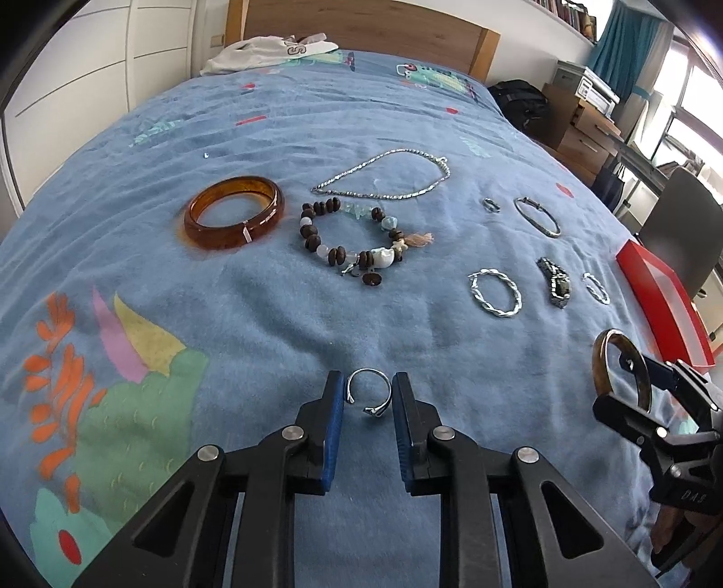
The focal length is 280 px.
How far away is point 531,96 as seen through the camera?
1050 millimetres

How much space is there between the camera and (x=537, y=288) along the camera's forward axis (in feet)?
0.610

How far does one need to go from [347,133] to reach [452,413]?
1.064 ft

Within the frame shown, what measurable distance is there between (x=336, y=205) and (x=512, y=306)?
14.0 cm

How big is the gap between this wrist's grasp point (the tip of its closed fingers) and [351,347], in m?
0.018

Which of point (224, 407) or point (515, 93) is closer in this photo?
point (224, 407)

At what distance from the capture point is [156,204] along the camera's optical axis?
169 millimetres

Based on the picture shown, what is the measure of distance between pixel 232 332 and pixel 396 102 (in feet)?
1.967

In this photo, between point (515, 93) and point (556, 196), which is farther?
point (515, 93)

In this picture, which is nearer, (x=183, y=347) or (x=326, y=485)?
(x=326, y=485)

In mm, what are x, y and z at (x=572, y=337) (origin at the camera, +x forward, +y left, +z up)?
(163, -151, -22)

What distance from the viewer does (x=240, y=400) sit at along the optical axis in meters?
0.110

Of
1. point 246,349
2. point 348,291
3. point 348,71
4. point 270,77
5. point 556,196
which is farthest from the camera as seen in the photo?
point 348,71

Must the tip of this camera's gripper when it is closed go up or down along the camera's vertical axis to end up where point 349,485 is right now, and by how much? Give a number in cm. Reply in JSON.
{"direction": "down", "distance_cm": 3.9}

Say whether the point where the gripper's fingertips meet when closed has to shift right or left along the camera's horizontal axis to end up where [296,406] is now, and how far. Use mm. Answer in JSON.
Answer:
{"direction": "left", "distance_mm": 31}

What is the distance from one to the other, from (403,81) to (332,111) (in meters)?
0.729

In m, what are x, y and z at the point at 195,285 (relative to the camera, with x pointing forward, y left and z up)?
(0.137, 0.098, 0.013)

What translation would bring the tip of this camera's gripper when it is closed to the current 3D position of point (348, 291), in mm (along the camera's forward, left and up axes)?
(25, 10, 44)

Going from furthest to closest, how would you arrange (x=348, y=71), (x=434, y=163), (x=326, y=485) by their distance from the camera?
(x=348, y=71) → (x=434, y=163) → (x=326, y=485)

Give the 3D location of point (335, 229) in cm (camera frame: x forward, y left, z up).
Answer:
(18.0, 2.1, 5.3)

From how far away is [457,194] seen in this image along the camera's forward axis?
0.245m

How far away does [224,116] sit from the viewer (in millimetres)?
306

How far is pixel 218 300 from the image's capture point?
135mm

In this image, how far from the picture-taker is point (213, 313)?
0.130 meters

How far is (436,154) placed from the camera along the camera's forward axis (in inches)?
12.08

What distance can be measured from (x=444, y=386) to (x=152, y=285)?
17.6 centimetres

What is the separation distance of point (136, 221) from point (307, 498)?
0.222 meters
